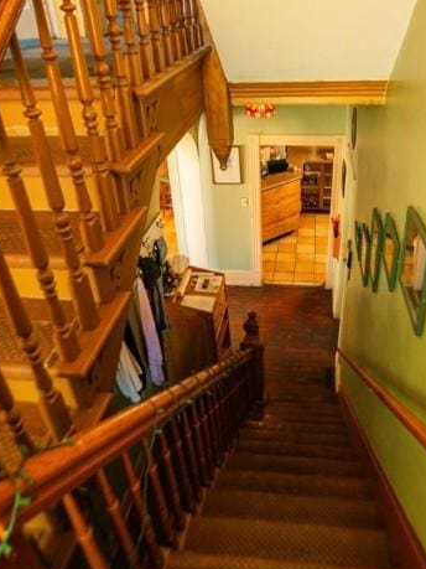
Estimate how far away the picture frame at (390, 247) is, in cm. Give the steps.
Edge pixels: (392, 215), (390, 291)
True size ≈ 37.7 cm
Size in pixels = √((392 - 390)² + (291 - 215)²) = 76 px
Focal length ≈ 450 px
Distance = focal length × true size / size in pixels = 450 × 37.7 / 76 = 223.2 cm
